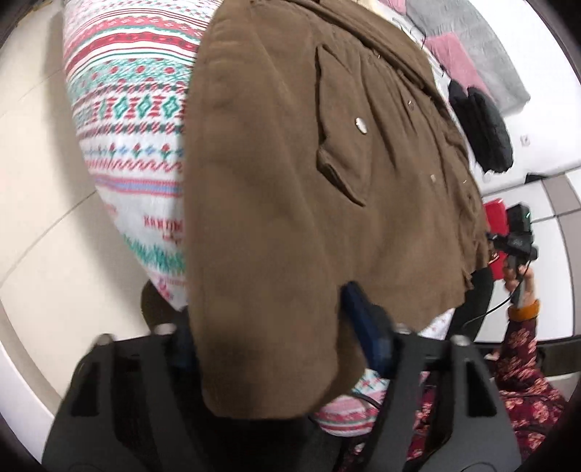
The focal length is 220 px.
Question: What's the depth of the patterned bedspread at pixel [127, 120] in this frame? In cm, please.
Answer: 7.8 centimeters.

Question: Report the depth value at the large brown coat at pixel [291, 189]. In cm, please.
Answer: 9.6 centimeters.

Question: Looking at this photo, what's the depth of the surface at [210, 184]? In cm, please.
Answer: 8.4 centimeters.

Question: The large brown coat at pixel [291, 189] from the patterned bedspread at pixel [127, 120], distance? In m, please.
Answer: 0.088 meters.

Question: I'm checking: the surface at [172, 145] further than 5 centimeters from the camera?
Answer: Yes.

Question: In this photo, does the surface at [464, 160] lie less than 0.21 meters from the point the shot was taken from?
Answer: No.

